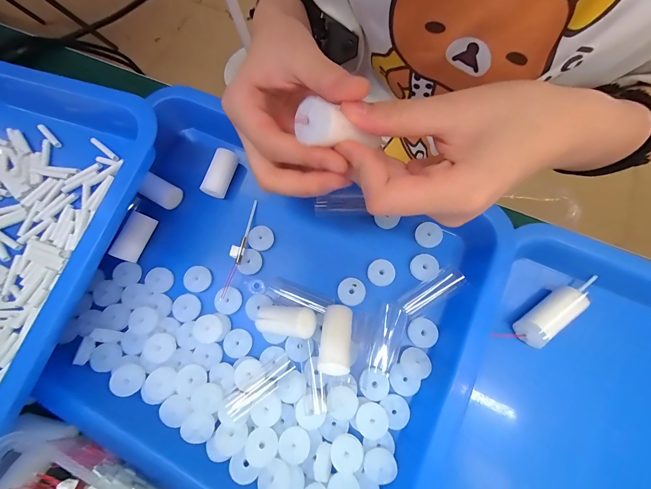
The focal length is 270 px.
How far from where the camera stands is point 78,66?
32.3 cm

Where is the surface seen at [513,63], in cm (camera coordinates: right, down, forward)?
(14.1, -13.6, 20.6)

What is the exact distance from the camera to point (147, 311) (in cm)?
21.3

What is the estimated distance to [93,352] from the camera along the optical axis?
21.0 cm

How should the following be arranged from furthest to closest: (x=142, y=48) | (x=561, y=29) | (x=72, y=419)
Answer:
(x=142, y=48)
(x=72, y=419)
(x=561, y=29)

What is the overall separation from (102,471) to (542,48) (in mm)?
390

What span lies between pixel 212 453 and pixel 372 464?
106 millimetres

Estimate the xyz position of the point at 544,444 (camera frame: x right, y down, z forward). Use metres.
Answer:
(0.240, 0.219, 0.299)

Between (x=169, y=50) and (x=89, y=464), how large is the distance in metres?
1.70

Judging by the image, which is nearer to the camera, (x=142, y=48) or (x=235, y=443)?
(x=235, y=443)

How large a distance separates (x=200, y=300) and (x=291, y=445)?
0.13 m

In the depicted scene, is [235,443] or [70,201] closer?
[235,443]

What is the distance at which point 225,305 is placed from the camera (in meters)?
0.22

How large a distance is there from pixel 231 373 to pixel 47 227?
0.18 m

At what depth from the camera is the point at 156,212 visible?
0.778 ft

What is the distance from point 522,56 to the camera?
20.0 cm

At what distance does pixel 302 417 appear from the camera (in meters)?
0.19

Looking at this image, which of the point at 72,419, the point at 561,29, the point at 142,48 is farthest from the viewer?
the point at 142,48

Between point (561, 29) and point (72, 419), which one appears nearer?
point (561, 29)

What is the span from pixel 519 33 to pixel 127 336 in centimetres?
36.4

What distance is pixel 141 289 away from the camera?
224 millimetres

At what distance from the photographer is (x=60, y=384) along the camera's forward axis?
0.663ft

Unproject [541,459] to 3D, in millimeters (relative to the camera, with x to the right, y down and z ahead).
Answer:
(233, 232, 296)
